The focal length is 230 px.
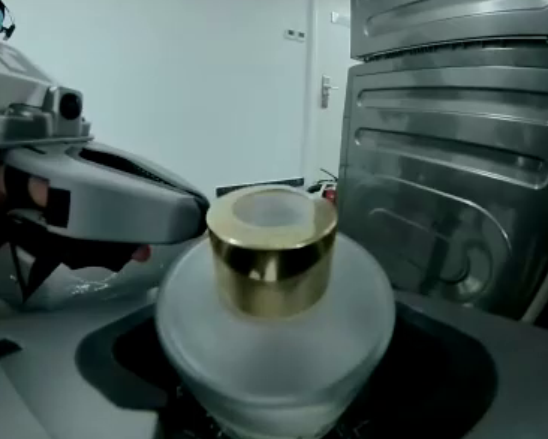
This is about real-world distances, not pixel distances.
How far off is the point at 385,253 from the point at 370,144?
25.5cm

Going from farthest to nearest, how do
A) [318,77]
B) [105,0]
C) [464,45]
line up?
[318,77]
[105,0]
[464,45]

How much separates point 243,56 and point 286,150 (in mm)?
897

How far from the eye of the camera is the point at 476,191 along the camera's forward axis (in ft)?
0.97

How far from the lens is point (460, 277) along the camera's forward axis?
346 millimetres

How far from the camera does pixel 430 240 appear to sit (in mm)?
392

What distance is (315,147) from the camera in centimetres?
210.8

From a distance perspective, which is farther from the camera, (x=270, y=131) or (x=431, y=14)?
(x=270, y=131)

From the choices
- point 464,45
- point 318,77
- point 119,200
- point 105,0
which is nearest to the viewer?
point 119,200

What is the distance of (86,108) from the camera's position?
120.0 centimetres

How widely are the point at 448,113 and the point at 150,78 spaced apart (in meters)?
1.75

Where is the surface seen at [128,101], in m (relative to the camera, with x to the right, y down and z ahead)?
(-1.045, -0.797, 1.308)

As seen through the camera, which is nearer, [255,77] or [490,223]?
[490,223]

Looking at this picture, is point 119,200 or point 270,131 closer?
point 119,200

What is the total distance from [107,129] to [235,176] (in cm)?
106.3

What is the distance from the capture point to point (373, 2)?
0.34m

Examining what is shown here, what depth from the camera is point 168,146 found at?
1.56m

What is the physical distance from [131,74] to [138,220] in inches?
70.16

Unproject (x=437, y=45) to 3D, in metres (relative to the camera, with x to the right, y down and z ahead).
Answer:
(0.294, -0.295, 0.274)

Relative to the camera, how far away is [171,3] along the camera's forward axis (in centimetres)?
111.3

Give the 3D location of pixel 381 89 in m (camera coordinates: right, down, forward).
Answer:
(0.235, -0.277, 0.413)

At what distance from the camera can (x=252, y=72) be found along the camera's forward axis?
1.58 metres

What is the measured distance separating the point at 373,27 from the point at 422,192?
0.38 m
